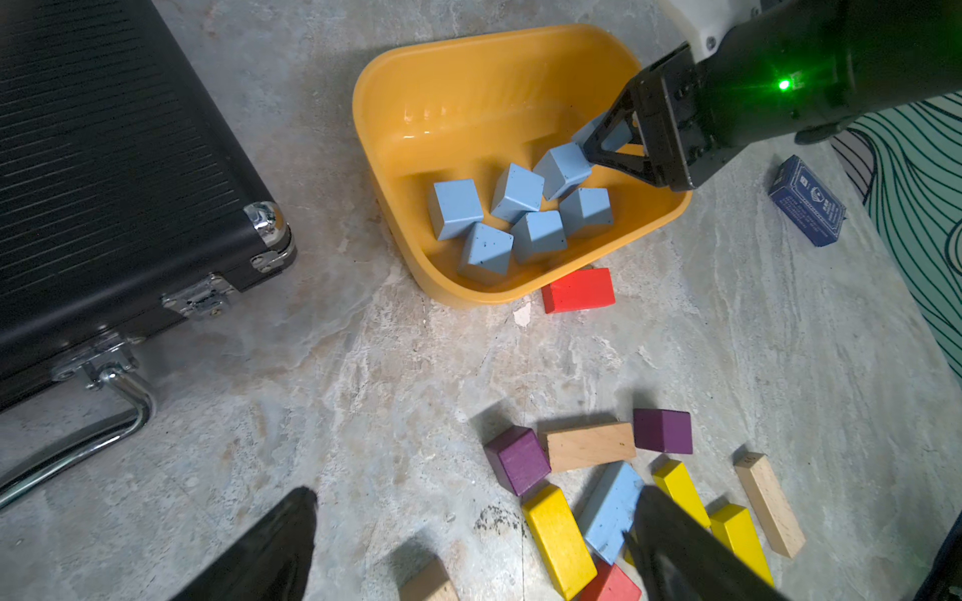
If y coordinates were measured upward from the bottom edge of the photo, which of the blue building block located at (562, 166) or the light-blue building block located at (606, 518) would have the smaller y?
the light-blue building block
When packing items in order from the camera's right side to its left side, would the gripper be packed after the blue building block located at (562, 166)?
yes
